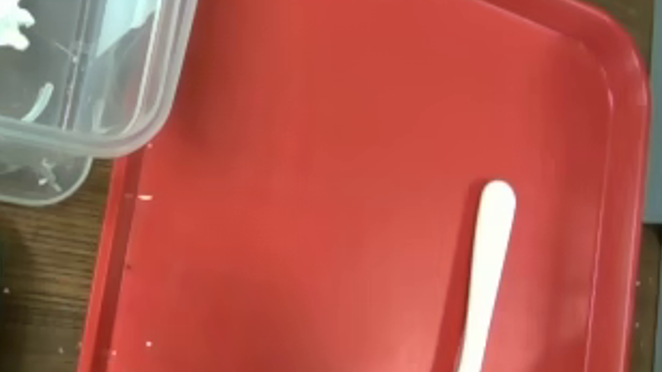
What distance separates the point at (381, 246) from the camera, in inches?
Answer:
13.7in
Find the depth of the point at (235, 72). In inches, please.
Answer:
12.5in
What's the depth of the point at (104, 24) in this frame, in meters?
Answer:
0.265m
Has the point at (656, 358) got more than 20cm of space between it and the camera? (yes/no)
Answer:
yes
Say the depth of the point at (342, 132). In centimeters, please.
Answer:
34.4cm
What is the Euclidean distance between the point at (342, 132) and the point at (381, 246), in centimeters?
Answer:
5.8cm
